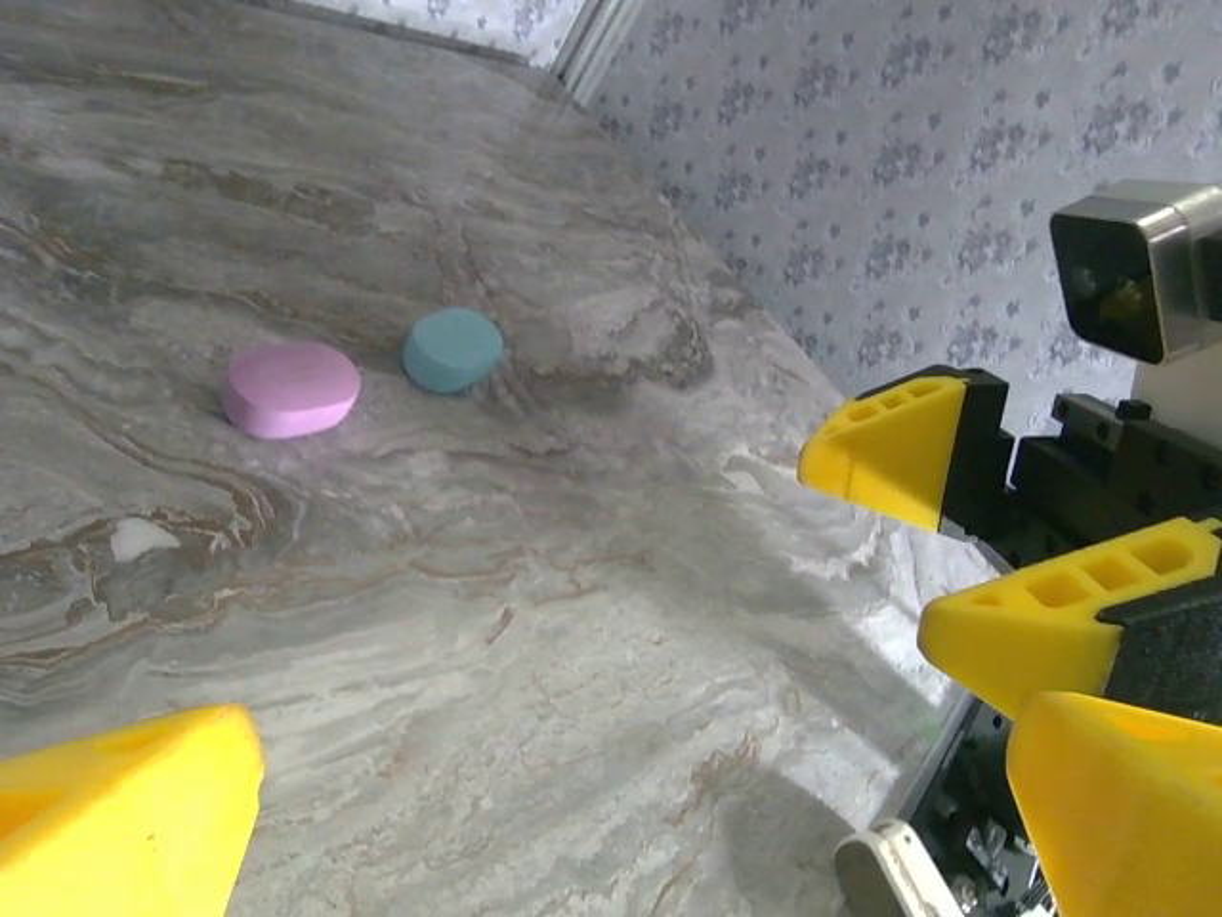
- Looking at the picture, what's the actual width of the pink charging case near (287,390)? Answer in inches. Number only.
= 2.2
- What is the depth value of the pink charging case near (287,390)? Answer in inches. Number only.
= 12.9
